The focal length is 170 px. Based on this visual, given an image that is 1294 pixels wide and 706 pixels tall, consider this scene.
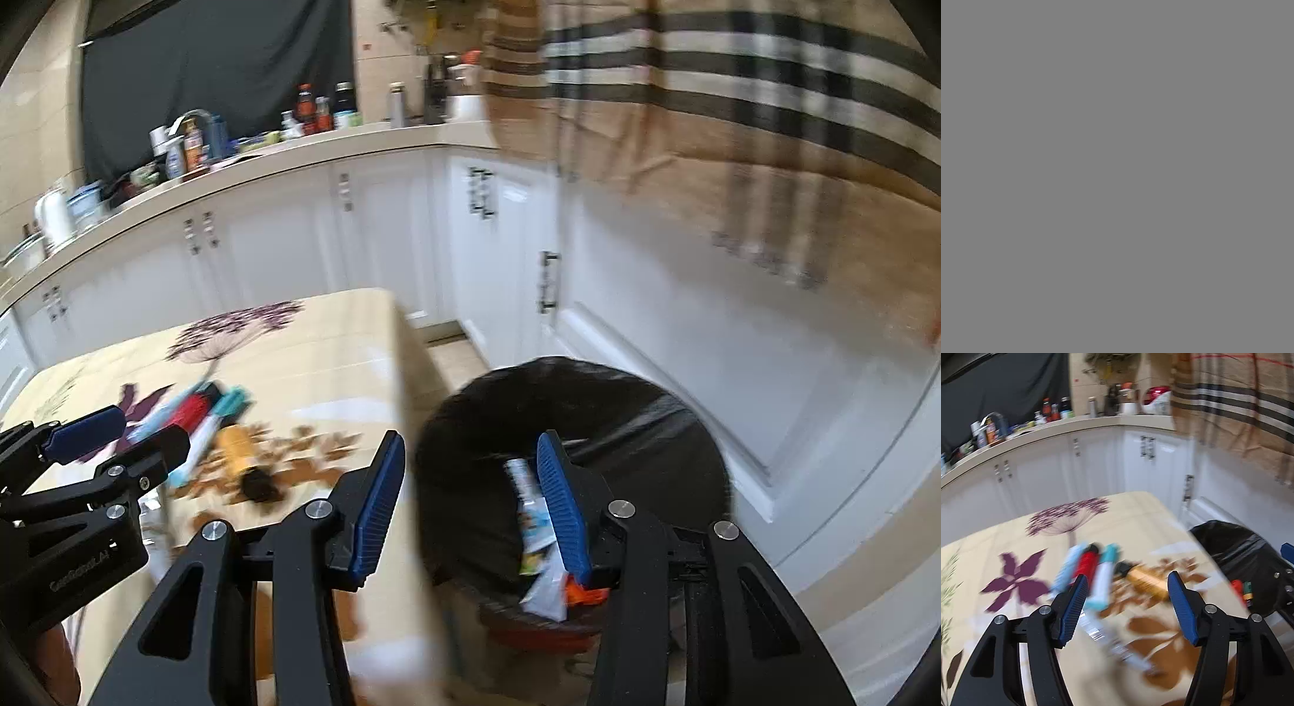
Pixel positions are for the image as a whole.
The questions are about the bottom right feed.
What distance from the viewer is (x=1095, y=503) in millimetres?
339

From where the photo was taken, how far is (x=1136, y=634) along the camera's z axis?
0.141m

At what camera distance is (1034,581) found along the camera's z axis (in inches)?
7.85

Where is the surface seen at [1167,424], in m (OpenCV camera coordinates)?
(0.195, -0.430, 0.561)

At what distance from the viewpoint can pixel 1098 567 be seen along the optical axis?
0.659 feet

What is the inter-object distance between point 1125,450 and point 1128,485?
0.259 meters

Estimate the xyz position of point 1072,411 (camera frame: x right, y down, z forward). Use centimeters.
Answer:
(-42.3, -105.9, 119.0)

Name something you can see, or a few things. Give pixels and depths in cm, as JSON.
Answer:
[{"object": "orange bottle", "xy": [1147, 584], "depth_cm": 16.5}, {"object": "flowered counter", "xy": [989, 542], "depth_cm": 27.2}]

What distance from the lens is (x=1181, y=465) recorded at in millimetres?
619

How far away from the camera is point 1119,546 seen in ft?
0.783

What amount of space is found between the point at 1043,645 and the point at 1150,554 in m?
0.186

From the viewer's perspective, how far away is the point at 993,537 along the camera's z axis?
0.941 feet

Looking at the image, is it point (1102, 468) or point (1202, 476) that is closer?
point (1202, 476)

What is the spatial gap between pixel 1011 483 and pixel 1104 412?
989mm

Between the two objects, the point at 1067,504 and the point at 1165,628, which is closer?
the point at 1165,628

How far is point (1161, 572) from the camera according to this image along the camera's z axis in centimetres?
19.6

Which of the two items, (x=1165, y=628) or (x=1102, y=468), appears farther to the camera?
(x=1102, y=468)

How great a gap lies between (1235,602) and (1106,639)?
15.2 centimetres
